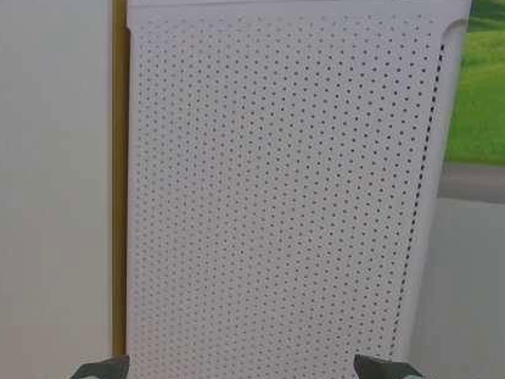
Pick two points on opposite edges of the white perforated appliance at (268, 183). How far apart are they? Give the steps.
Real size ≈ 54.2 cm
Opposite edges: (130, 183), (437, 184)
Apparent size = sqrt((437 - 130)^2 + (184 - 183)^2) = 307 px
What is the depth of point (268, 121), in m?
0.79
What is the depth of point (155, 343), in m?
0.99
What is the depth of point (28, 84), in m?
0.95
